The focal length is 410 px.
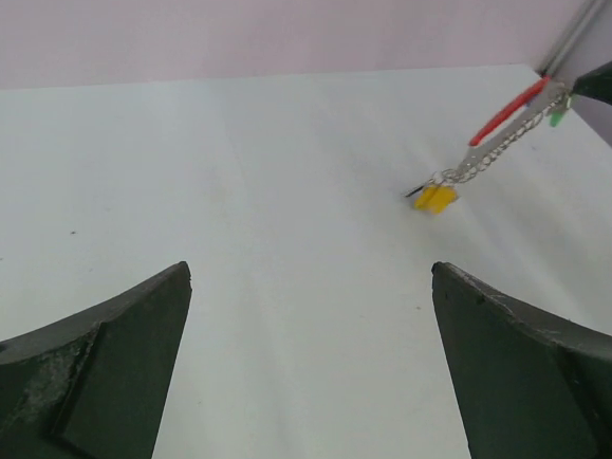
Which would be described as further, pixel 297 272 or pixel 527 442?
pixel 297 272

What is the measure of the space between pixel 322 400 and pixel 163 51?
1.781 feet

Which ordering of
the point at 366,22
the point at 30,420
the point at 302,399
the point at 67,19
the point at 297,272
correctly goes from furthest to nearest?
the point at 366,22 > the point at 67,19 > the point at 297,272 > the point at 302,399 > the point at 30,420

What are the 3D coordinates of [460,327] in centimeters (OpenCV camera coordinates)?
(4.6, 2.9, 12.3)

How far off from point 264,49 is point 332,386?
0.531 m

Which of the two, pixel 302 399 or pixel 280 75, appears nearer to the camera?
pixel 302 399

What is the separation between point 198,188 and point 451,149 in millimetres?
408

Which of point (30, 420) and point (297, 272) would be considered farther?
point (297, 272)

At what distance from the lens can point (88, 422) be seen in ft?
0.277

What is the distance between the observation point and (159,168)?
55.4cm

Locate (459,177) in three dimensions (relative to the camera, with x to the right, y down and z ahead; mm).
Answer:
(193, -66, 515)

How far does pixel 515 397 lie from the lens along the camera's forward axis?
89 millimetres

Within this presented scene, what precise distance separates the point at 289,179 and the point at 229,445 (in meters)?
0.338

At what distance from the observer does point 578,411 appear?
0.222 ft

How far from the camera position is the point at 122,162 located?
55.0cm

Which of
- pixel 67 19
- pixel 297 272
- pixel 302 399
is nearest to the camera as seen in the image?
pixel 302 399

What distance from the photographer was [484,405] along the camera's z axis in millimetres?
105

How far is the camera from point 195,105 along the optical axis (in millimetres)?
639

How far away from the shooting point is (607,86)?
1.164 ft

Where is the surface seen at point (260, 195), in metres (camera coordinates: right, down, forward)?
(-0.060, -0.046, 0.553)

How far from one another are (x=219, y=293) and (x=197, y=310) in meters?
0.030

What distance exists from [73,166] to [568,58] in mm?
969

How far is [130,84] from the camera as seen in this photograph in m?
0.645
